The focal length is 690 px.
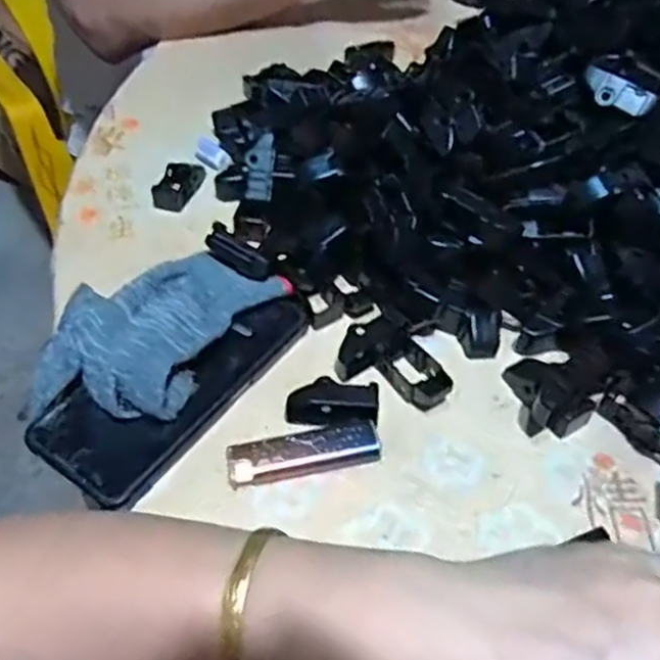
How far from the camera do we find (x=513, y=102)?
428 millimetres

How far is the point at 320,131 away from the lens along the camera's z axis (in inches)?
17.99

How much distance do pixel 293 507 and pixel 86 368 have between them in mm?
135

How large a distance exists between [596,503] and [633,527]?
0.020 metres

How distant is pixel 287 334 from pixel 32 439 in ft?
0.507

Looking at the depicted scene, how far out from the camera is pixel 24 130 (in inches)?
41.82

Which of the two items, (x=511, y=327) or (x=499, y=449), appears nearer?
(x=499, y=449)

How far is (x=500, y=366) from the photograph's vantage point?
40.4 cm

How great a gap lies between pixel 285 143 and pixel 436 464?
9.57 inches

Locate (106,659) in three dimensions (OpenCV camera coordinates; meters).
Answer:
(-0.083, 0.123, 0.247)

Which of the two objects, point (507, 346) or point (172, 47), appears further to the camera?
point (172, 47)

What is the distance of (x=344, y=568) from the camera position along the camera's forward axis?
0.817 ft

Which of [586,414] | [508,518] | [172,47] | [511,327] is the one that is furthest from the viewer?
[172,47]

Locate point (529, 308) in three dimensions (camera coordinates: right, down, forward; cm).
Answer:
(11.5, -1.2, 40.6)

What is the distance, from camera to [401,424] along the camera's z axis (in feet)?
1.232

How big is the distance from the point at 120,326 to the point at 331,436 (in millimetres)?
129

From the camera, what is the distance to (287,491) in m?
0.347

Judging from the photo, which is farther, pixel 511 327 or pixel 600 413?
pixel 511 327

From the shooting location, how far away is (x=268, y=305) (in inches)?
16.37

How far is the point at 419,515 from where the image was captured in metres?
0.342

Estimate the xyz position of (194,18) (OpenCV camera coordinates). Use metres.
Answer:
(-0.141, -0.321, 0.722)

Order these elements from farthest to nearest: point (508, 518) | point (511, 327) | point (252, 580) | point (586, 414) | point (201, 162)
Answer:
1. point (201, 162)
2. point (511, 327)
3. point (586, 414)
4. point (508, 518)
5. point (252, 580)

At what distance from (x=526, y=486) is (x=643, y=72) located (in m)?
0.251
